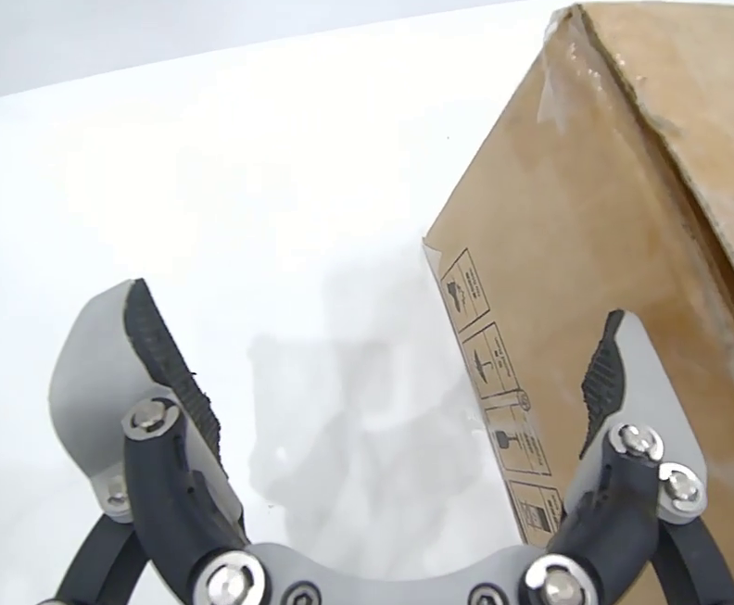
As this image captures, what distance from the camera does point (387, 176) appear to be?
28.3 cm

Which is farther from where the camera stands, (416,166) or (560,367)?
(416,166)

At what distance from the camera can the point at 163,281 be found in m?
0.240

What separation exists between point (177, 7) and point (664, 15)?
4.368 ft

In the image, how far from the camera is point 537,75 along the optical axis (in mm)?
138

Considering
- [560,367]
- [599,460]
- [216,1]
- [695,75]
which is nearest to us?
[599,460]

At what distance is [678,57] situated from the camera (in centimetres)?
11.8

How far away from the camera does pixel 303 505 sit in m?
0.217

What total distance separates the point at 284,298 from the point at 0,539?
0.166 metres

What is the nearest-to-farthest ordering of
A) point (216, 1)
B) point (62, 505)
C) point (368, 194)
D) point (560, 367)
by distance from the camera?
point (560, 367) < point (62, 505) < point (368, 194) < point (216, 1)

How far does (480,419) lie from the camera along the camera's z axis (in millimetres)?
242

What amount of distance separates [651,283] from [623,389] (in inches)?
1.49

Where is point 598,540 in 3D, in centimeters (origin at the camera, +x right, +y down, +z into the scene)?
(3.5, 3.6, 6.5)

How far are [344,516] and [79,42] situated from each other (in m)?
1.299

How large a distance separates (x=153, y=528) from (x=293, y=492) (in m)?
0.160

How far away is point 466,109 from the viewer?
31.1 cm

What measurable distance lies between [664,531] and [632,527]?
17 mm

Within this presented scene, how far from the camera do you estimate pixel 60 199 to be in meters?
0.245

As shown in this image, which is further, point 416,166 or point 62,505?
point 416,166

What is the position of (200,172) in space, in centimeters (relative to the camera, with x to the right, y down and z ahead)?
(-9.8, -7.6, 26.3)

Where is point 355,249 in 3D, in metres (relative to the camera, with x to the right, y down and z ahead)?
(-0.007, -0.031, 0.264)

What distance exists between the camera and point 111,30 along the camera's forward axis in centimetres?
107.3

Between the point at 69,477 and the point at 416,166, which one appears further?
the point at 416,166
